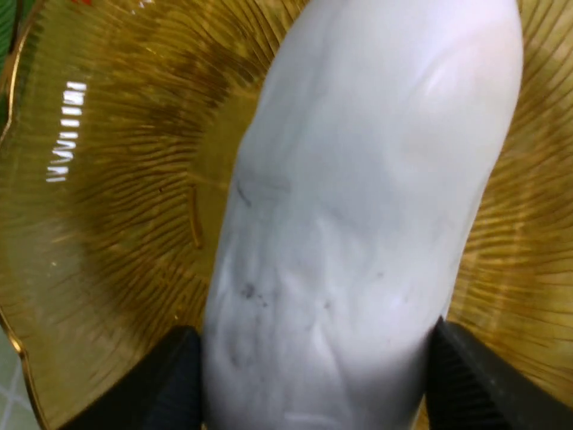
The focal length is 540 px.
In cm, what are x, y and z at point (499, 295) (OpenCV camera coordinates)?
(7.5, 2.8, 18.9)

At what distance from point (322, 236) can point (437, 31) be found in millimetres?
41

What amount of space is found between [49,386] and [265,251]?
15.2 centimetres

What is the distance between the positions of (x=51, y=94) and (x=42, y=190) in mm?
41

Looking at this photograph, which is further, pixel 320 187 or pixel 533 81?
pixel 533 81

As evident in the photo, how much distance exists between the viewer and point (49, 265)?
0.228 metres

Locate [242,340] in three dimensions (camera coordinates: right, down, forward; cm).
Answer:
(-0.8, 2.3, 9.8)

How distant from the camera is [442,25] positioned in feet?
0.311

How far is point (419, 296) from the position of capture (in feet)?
0.332

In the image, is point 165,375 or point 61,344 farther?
point 61,344

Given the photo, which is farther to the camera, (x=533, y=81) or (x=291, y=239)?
(x=533, y=81)

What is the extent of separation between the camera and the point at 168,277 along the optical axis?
0.229m

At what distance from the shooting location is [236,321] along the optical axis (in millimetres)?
99

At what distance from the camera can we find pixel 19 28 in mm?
232

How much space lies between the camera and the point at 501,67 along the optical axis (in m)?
0.101

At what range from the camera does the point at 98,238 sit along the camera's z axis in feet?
0.773

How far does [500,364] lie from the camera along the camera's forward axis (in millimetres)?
94

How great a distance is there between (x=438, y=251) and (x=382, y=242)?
1.3cm

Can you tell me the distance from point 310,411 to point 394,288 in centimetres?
2.7

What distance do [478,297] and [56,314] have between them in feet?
0.543

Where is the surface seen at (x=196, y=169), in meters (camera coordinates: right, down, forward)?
(-0.039, -0.019, 0.233)
